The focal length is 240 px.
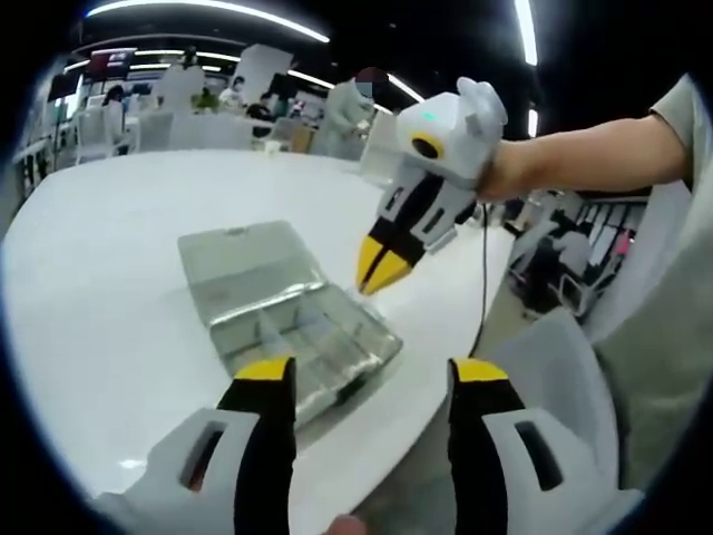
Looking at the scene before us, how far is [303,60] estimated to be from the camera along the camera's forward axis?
3.259 m

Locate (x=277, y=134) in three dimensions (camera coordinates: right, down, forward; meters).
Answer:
(-1.072, -1.498, 2.427)

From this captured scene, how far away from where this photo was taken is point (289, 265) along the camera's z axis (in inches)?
11.45

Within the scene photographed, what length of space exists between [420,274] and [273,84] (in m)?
4.050

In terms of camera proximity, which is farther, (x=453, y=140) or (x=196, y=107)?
(x=196, y=107)

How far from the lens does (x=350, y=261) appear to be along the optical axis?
44.4 cm

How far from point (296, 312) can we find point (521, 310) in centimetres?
273.4

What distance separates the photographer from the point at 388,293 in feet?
1.310

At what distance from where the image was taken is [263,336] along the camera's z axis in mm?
221

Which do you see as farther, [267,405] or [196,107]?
[196,107]

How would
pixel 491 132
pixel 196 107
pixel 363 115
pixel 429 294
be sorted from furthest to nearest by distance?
pixel 196 107 > pixel 363 115 > pixel 429 294 > pixel 491 132

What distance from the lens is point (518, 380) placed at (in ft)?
0.697

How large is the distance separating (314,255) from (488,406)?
0.381 meters

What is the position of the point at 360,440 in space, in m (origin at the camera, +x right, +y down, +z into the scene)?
(-0.006, 0.173, 0.176)

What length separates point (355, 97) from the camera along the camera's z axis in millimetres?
1331

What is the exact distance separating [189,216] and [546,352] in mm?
622

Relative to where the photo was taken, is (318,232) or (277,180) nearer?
(318,232)

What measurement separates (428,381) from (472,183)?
0.772 feet

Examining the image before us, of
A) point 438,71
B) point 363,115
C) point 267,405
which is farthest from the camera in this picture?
point 438,71

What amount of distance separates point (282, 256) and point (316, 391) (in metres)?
0.183

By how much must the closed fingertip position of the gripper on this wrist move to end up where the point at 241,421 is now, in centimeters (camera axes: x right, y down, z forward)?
(-3.8, 0.3, -6.9)

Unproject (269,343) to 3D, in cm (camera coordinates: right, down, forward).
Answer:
(-10.4, 9.0, 22.4)

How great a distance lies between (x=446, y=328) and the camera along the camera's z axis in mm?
369

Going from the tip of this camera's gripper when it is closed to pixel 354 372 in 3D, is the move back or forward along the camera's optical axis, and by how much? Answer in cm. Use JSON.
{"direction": "forward", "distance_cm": 7.1}

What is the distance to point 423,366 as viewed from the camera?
0.284 m

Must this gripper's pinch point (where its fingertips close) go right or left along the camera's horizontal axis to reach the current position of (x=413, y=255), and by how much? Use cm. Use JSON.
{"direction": "right", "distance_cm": 4.2}

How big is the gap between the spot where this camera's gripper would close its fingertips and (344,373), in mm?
87
